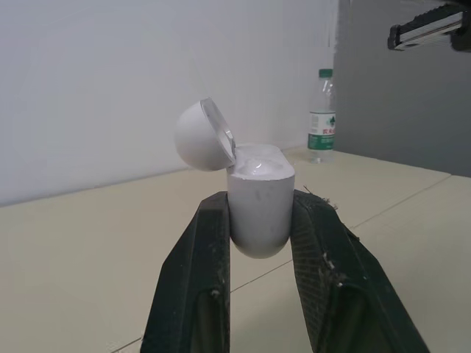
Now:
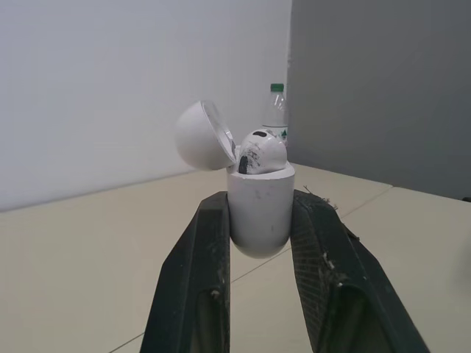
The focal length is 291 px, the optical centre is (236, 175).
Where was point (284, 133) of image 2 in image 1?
[332, 119]
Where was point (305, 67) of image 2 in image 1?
[354, 51]
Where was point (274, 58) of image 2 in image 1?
[321, 43]
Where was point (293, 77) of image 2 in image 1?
[341, 62]
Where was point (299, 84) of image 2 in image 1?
[347, 69]
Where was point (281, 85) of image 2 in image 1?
[330, 70]
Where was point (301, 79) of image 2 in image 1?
[350, 63]
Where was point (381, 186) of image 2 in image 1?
[436, 175]
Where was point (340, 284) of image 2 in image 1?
on the gripper
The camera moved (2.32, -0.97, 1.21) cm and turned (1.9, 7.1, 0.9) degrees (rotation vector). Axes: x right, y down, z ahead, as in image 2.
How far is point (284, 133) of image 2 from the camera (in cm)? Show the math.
Match in image 1: (332, 119)
Lens distortion: small
Corrected for the turn = (332, 119) rotated by (-1.9, -7.1, -0.9) degrees = (292, 129)
Parallax in x = 292 - 284 = 8 px, too small to triangulate
Depth ≈ 70.2 cm
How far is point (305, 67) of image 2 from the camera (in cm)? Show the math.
Match in image 1: (354, 51)
Lens distortion: small
Corrected for the turn = (354, 51) rotated by (-1.9, -7.1, -0.9) degrees = (311, 65)
Parallax in x = 311 - 305 = 6 px, too small to triangulate
Depth ≈ 84.0 cm
